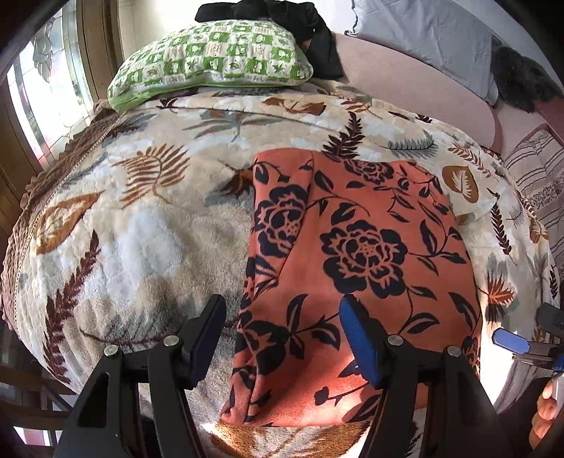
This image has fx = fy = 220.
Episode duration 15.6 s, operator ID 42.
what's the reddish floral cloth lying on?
A leaf-patterned blanket.

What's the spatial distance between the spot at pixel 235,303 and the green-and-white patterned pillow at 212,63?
Roughly 469 mm

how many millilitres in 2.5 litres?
There are 2500 millilitres in 2.5 litres.

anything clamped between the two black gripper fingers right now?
No, nothing clamped.

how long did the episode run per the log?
The episode ran for 15.6 s.

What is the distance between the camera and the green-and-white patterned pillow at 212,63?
Roughly 326 mm

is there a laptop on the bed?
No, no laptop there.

